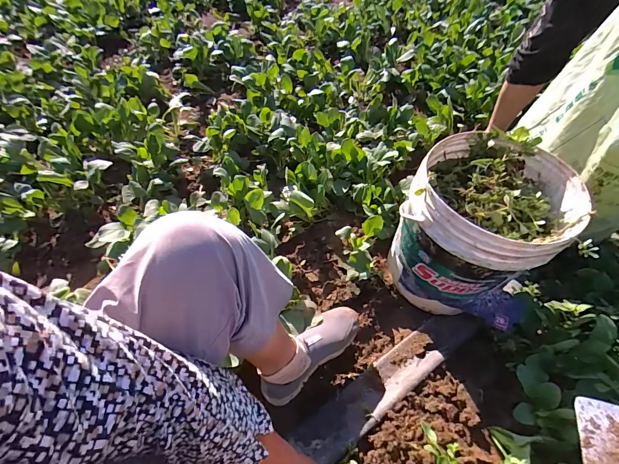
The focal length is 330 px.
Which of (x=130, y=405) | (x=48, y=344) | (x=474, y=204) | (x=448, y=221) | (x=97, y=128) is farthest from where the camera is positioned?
(x=97, y=128)

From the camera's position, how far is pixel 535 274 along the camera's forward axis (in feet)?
2.772

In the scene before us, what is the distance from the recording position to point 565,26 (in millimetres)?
801

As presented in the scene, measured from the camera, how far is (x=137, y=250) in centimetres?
35.4

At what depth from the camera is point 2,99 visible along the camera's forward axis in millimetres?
1156

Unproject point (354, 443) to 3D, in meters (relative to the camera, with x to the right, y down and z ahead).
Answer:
(0.090, 0.422, 0.652)

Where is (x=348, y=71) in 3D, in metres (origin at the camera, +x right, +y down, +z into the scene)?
(0.153, -0.629, 1.277)

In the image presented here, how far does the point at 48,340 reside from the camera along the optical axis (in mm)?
198

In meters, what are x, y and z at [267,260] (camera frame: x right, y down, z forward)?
(-0.062, 0.043, 0.482)

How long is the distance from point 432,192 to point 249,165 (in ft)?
2.292

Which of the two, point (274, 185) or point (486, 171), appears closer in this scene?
point (486, 171)

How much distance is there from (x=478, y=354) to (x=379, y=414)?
11.47 inches

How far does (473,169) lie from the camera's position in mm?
674

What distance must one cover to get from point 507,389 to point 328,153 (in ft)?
2.543

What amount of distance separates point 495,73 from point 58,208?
1.573 m

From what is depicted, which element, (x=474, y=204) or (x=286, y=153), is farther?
(x=286, y=153)

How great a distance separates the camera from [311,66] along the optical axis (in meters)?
1.372

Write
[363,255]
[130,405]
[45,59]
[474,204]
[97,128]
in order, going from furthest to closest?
1. [45,59]
2. [97,128]
3. [363,255]
4. [474,204]
5. [130,405]

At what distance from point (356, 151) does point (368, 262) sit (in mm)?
363

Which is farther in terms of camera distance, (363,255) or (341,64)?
(341,64)

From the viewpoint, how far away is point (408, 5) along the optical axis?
67.72 inches

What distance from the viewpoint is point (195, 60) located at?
57.69 inches

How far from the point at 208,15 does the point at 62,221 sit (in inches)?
61.24
